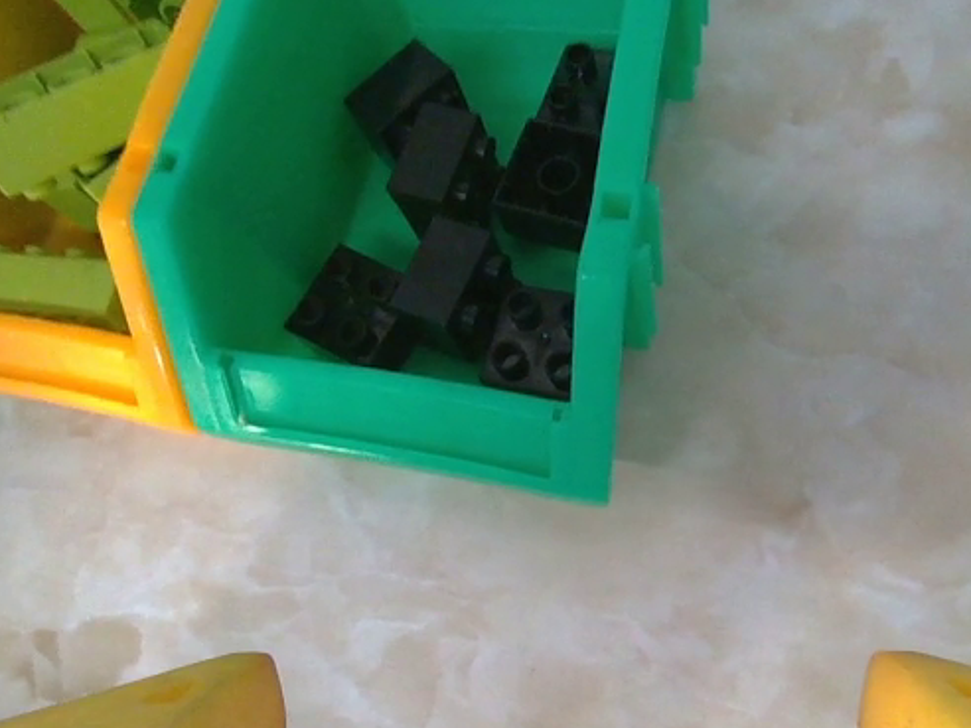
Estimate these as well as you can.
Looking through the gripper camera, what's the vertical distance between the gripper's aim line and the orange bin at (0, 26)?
Up 7.3 centimetres
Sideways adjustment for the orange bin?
Left 19.2 centimetres
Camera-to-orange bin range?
26.1 centimetres
